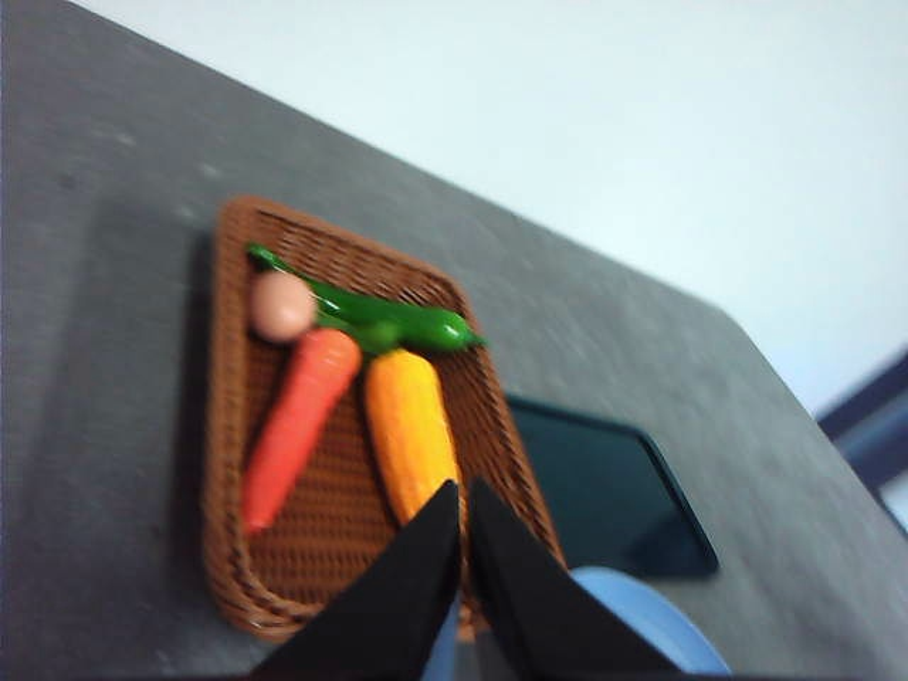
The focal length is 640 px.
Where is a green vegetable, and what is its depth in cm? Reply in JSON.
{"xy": [382, 321], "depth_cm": 44.9}
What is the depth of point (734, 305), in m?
1.193
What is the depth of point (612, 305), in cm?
89.1
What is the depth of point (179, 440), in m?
0.350
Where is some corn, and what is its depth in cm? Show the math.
Location: (409, 430)
Edge pixels: (373, 443), (449, 426)
Size in pixels = √((449 - 373)² + (443 - 426)²) = 78 px
Actual size ≈ 4.7 cm
Distance = focal length · actual size / size in pixels = 640 · 4.7 / 78 = 38.6 cm
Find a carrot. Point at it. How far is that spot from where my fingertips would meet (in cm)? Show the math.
Where the fingertips would meet: at (469, 496), depth ≈ 12.3 cm
Carrot: at (297, 424), depth ≈ 34.9 cm
Forward = object depth - fingertip depth = 34.9 - 12.3 = 22.6 cm
Right of the fingertips ≈ -9.2 cm
Down from the fingertips ≈ 1.6 cm
Total distance = √(forward² + right² + down²) = √(22.6² + (-9.2)² + 1.6²) = 24.5 cm
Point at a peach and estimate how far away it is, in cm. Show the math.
Location: (283, 305)
Edge pixels: (283, 271), (283, 342)
Size in pixels = 342 - 271 = 71 px
Actual size ≈ 4.6 cm
Distance = focal length · actual size / size in pixels = 640 · 4.6 / 71 = 41.5 cm
